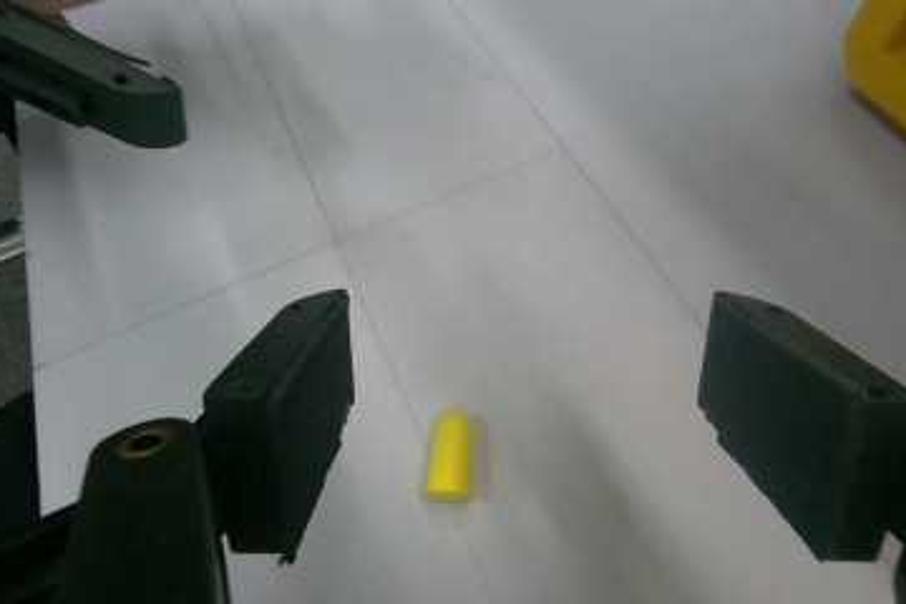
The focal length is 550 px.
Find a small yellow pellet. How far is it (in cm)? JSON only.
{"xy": [449, 456], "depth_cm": 14.6}
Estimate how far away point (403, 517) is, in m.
0.150
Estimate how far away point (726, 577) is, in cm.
13.8
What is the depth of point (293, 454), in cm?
7.1
